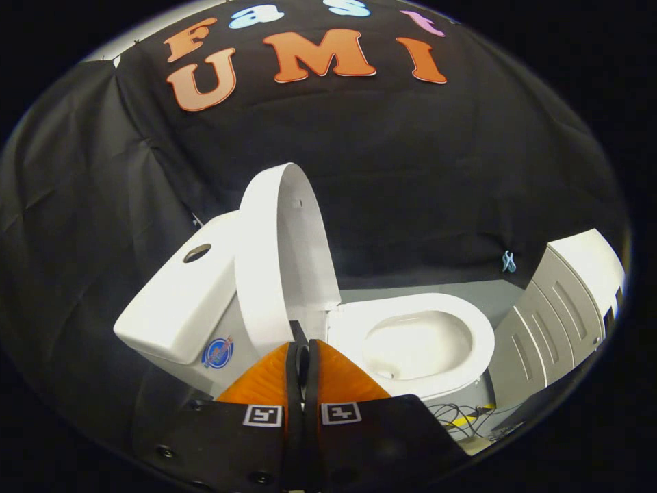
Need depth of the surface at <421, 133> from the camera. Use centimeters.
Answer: 74 cm
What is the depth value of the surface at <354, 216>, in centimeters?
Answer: 93 cm
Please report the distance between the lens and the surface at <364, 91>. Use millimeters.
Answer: 646 mm
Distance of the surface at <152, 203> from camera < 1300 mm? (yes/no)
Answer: yes
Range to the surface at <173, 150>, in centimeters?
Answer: 75 cm
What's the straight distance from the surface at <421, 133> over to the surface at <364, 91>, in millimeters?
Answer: 288 mm
